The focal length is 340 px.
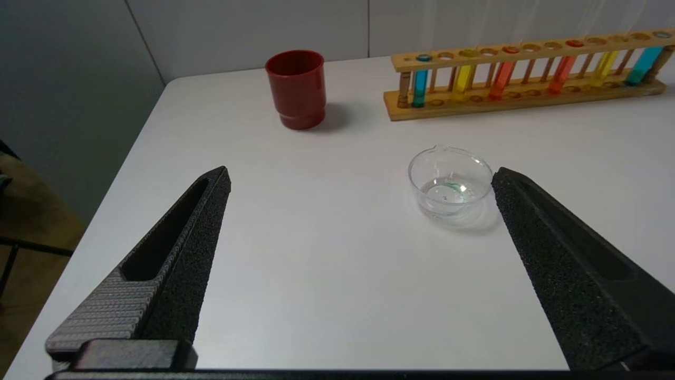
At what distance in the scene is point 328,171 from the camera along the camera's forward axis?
1.430ft

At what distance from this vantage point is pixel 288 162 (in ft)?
1.488

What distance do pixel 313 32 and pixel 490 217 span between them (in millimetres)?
454

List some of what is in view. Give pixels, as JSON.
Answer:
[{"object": "beaker", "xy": [451, 185]}]

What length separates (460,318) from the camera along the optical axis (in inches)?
11.68

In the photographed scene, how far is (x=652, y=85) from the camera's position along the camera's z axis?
0.498 metres

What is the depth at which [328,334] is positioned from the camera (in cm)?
29.6

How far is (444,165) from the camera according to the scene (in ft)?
1.350

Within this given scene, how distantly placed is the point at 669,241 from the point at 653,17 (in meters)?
0.553

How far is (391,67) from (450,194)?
1.046 feet

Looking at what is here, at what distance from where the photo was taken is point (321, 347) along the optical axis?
289mm

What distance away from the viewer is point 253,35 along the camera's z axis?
0.617m

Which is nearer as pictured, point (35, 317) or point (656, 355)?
point (656, 355)

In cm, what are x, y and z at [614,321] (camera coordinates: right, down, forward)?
(5.7, 2.7, 6.9)

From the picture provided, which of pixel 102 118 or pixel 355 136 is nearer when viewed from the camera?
pixel 355 136

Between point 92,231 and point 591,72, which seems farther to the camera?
point 591,72

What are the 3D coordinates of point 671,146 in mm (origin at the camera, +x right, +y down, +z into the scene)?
(425, -51, 425)

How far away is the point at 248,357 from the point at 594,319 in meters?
0.275
